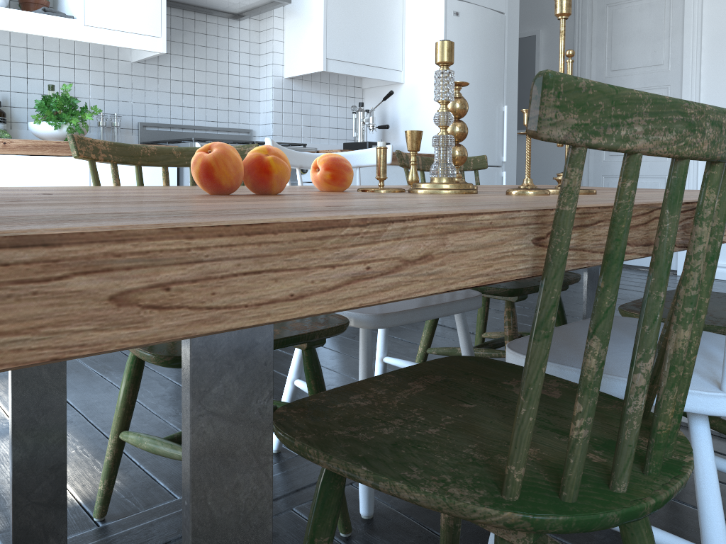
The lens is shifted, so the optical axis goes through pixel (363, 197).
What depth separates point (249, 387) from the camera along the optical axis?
54cm

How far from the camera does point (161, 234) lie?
33 cm

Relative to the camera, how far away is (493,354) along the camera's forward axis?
1788mm

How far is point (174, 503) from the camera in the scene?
1.41m

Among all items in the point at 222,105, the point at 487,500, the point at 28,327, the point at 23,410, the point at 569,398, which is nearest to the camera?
the point at 28,327

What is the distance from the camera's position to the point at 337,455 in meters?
0.68

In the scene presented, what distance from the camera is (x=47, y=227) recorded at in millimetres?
310

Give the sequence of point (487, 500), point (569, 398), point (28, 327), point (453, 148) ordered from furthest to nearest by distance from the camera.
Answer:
point (453, 148), point (569, 398), point (487, 500), point (28, 327)

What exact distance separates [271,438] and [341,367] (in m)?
1.92

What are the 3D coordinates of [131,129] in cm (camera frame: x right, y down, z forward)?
(-123, -36, 331)

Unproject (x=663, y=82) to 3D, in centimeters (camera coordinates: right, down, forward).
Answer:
(240, -92, 499)

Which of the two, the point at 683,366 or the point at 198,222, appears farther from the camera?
the point at 683,366

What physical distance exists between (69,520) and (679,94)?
496cm

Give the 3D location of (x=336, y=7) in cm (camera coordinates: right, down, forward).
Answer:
(-15, -108, 354)

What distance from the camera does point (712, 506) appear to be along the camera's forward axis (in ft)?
2.94

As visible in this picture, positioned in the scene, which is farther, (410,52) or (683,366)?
(410,52)

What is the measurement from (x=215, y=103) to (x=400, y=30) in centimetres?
122

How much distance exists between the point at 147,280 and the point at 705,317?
1.92ft

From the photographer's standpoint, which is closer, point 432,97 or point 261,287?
point 261,287

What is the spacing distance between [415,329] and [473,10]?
78.6 inches

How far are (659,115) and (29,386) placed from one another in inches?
37.7

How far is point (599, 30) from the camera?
17.7 feet

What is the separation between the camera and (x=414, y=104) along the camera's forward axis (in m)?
3.86
